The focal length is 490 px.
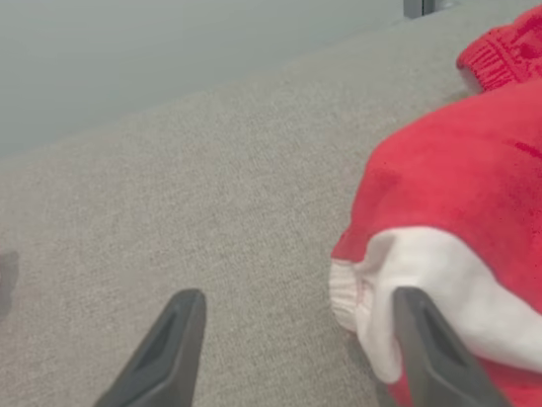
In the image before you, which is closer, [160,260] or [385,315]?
[385,315]

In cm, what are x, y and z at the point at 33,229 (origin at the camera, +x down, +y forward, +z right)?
(1.4, 26.7, -12.5)

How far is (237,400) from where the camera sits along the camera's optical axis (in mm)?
161

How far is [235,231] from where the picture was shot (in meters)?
0.222

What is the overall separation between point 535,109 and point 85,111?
574 mm

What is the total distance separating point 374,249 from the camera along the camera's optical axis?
114 mm

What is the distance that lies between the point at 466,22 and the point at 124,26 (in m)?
0.389

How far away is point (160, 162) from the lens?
0.289 metres

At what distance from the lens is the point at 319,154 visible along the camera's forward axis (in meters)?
0.251

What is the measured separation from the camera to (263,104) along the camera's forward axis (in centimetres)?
31.6

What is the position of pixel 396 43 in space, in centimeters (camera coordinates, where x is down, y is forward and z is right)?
(-10.8, 33.6, 8.6)

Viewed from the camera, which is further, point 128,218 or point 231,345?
point 128,218

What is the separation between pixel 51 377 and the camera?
0.188 meters

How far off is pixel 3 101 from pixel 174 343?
58.9 centimetres

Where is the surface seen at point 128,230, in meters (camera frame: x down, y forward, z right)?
(0.014, 0.244, -0.068)

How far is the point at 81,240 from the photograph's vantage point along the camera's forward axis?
0.812 ft

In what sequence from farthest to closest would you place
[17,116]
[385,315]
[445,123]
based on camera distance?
[17,116]
[445,123]
[385,315]

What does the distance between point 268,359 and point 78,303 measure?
0.304 feet

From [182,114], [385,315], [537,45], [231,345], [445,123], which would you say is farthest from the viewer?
[182,114]

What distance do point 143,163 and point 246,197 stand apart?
8.5 cm

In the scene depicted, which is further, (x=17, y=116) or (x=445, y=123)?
(x=17, y=116)

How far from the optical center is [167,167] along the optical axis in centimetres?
28.2

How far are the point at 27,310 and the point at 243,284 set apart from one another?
0.324 ft
